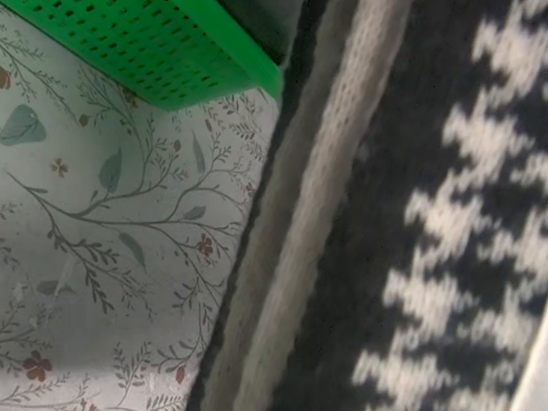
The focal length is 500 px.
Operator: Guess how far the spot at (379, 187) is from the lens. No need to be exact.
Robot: around 13 cm
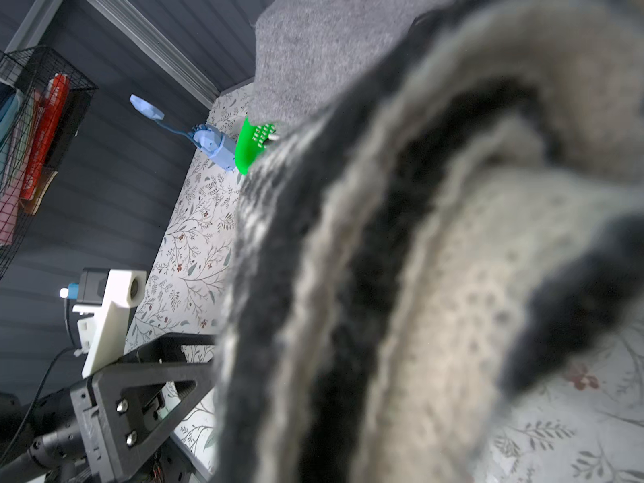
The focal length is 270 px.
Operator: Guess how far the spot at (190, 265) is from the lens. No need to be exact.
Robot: around 55 cm
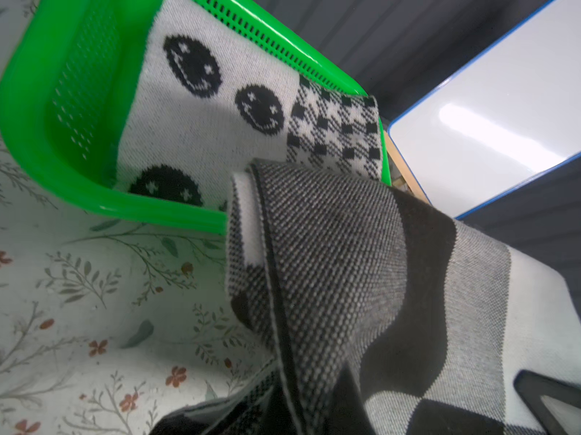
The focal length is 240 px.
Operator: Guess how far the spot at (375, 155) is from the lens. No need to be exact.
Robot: around 32 cm
